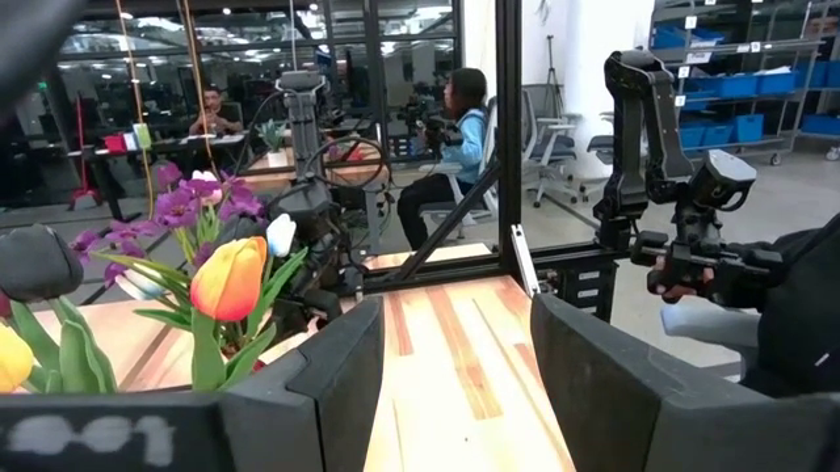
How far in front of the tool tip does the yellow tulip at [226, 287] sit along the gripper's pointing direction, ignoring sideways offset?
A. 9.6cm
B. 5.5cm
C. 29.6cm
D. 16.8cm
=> A. 9.6cm
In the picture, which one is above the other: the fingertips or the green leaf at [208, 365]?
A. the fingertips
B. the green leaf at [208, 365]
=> A. the fingertips
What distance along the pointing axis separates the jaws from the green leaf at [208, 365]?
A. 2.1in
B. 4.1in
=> B. 4.1in
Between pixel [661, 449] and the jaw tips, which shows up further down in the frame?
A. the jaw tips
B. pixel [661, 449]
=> B. pixel [661, 449]
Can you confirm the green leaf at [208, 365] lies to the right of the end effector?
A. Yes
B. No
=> B. No
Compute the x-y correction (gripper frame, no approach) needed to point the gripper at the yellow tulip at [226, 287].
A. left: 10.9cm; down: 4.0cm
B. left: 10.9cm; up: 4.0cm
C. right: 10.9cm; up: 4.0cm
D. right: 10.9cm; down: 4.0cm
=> A. left: 10.9cm; down: 4.0cm
